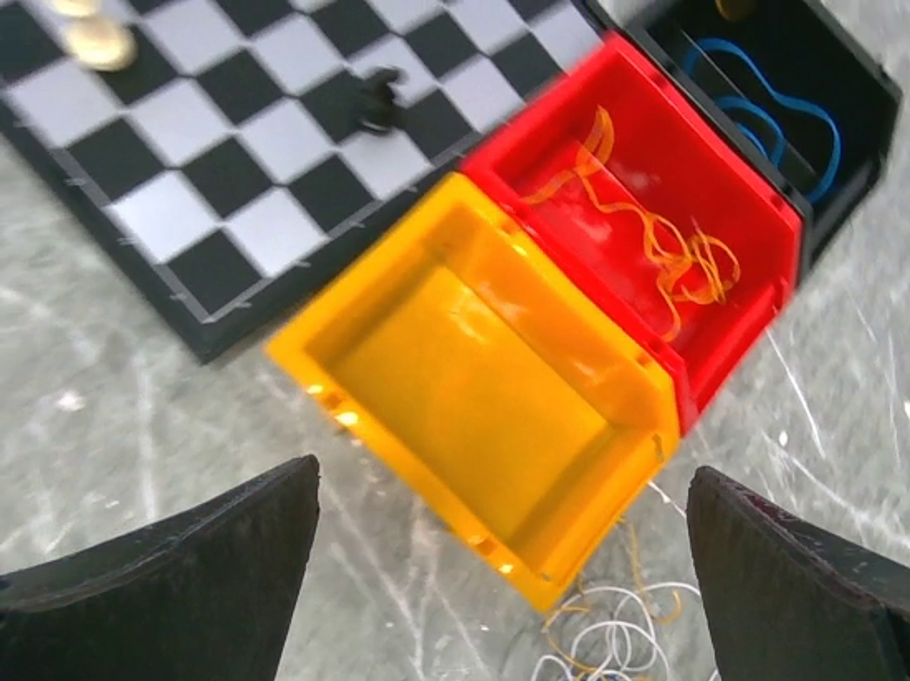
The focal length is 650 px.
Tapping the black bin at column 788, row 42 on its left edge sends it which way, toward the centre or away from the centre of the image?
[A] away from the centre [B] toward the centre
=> [A] away from the centre
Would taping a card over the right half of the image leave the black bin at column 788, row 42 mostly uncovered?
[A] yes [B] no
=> [B] no
